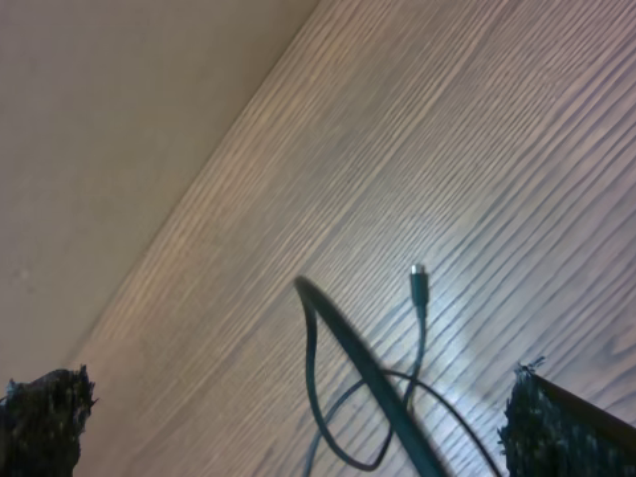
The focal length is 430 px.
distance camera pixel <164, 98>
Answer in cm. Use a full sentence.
Looking through the camera, pixel <164, 98> is about 38.4 centimeters away.

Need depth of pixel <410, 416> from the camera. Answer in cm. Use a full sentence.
The camera is separated from pixel <410, 416> by 32.6 centimeters.

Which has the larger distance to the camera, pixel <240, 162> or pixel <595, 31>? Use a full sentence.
Of pixel <240, 162> and pixel <595, 31>, the more remote from the camera is pixel <240, 162>.

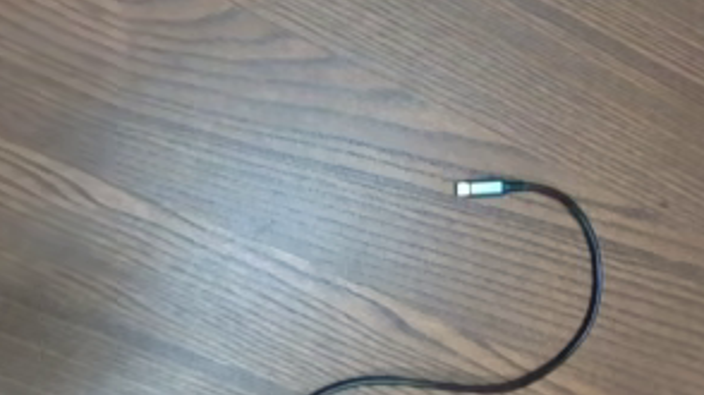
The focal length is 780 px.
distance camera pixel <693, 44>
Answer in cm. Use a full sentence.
Looking through the camera, pixel <693, 44> is about 55.2 centimeters away.

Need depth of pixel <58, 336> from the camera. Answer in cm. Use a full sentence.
The camera is separated from pixel <58, 336> by 41.0 centimeters.

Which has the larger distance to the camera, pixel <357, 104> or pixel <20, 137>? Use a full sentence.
Of pixel <357, 104> and pixel <20, 137>, the more remote from the camera is pixel <357, 104>.

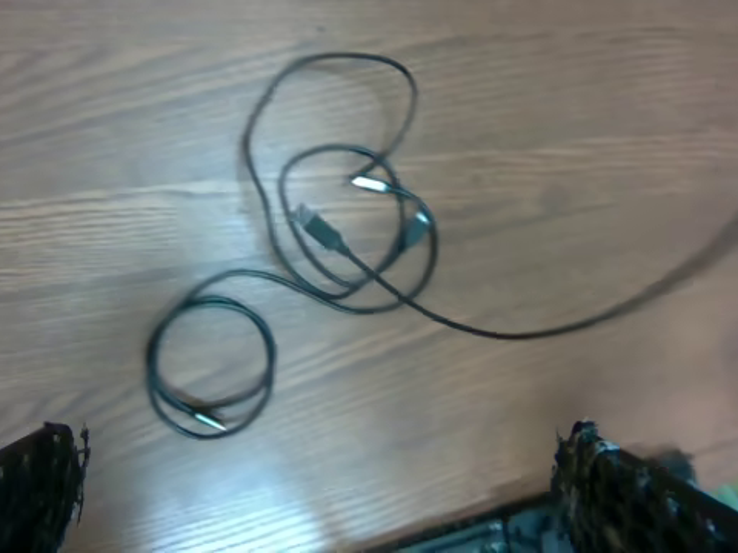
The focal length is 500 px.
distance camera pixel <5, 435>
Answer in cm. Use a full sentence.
Looking through the camera, pixel <5, 435> is about 37.8 centimeters away.

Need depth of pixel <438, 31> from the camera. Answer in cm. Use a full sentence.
The camera is separated from pixel <438, 31> by 50.7 centimeters.

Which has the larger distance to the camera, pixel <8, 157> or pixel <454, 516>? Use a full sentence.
Of pixel <8, 157> and pixel <454, 516>, the more remote from the camera is pixel <454, 516>.

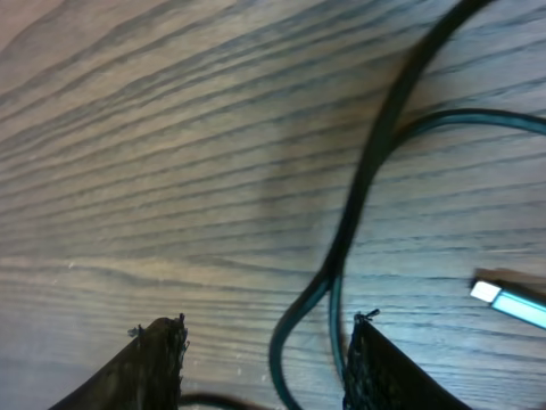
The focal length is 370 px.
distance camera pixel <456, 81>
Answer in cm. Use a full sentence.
Looking through the camera, pixel <456, 81> is about 11.7 centimeters away.

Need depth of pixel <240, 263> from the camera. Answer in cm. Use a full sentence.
The camera is separated from pixel <240, 263> by 16.4 centimeters.

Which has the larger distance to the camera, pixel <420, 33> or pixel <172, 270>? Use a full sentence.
Of pixel <420, 33> and pixel <172, 270>, the more remote from the camera is pixel <172, 270>.

